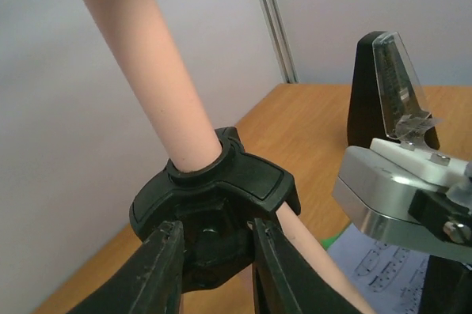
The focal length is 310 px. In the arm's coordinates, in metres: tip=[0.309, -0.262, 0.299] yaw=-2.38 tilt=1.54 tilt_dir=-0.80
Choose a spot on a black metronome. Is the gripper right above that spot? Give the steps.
Black metronome: at (386, 94)
Where the gripper would land: (223, 247)
Offset right in the picture ≈ 0.182 m
Offset up in the picture ≈ 0.323 m
Picture right, in the arm's axes = (cos(yaw), sin(yaw)) = (cos(-2.38), sin(-2.38)) = (-0.724, -0.690)
Picture up, in the arm's axes = (-sin(yaw), cos(yaw)) = (0.690, -0.724)
Move = offset right × picture right + offset up × picture up = 0.182 × (-0.724, -0.690) + 0.323 × (0.690, -0.724) = (0.091, -0.359) m
Goal = tip + move = (0.309, -0.262) + (0.091, -0.359) = (0.400, -0.621) m
Length of the move = √(0.091² + (-0.359)²) = 0.370 m
Lined up (within 0.02 m)? 0.370 ≥ 0.02, so no
